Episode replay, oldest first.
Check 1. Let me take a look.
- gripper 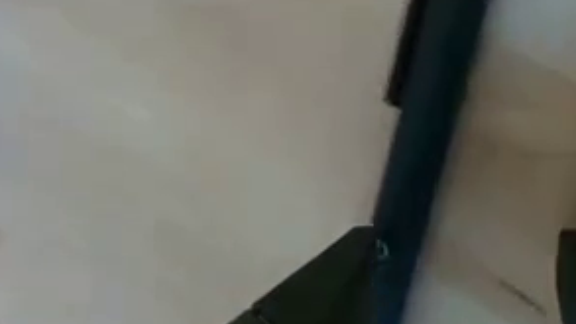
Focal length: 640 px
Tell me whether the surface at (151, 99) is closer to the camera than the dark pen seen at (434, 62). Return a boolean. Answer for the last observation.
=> False
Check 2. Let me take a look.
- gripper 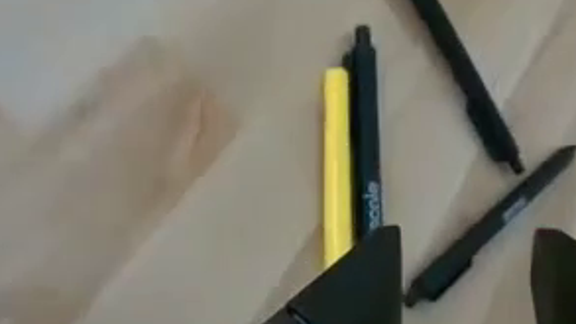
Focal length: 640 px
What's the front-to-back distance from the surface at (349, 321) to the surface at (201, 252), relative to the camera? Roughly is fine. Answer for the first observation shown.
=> Around 5 centimetres
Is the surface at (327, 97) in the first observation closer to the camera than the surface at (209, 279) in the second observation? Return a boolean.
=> True
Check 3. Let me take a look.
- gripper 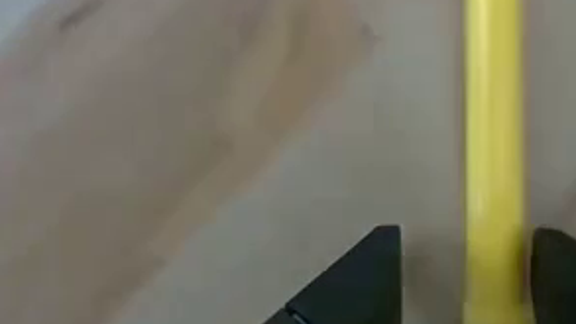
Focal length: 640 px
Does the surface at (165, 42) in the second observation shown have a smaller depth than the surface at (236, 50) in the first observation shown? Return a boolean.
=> False
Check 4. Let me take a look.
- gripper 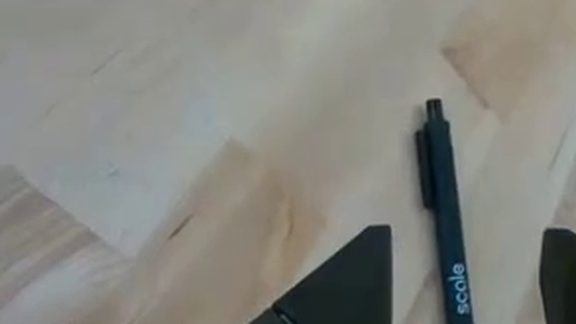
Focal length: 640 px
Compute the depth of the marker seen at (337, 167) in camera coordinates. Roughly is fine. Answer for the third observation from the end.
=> Around 23 centimetres
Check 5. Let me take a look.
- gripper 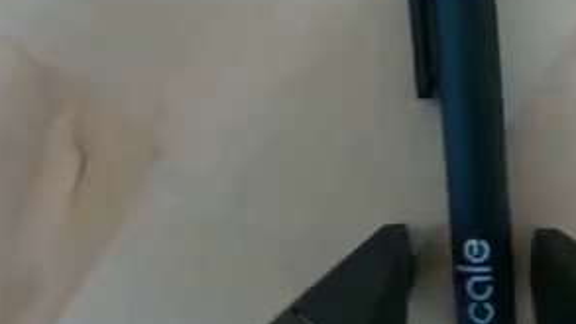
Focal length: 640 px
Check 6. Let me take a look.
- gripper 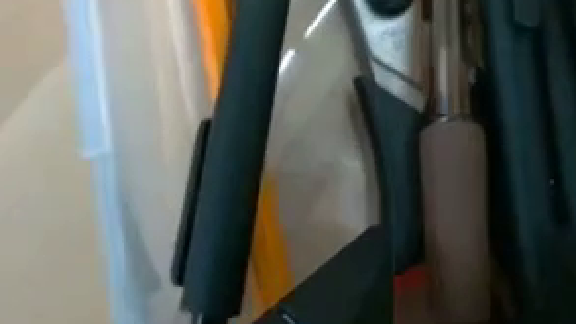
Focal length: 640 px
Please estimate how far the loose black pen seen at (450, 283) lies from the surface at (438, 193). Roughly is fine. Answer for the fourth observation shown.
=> Around 3 centimetres
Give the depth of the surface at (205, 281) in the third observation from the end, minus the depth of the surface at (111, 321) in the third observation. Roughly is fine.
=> 8 centimetres
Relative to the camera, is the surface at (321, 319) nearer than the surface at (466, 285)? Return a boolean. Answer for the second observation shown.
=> True
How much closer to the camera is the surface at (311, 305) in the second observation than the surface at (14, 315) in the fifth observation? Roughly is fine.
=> 3 centimetres
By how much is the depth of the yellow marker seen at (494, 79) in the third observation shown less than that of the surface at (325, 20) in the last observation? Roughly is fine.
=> 3 centimetres
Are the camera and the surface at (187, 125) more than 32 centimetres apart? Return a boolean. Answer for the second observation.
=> False
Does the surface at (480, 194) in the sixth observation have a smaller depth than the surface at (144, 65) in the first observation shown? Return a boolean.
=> True
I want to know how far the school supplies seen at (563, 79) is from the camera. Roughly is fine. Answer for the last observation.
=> Around 11 centimetres
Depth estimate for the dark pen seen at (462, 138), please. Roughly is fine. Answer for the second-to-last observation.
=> Around 9 centimetres
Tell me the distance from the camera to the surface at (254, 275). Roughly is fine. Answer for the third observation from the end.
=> Around 20 centimetres
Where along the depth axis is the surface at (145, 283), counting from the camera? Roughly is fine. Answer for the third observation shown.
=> Around 11 centimetres
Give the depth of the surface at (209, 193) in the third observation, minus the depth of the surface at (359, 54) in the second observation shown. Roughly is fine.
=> -14 centimetres
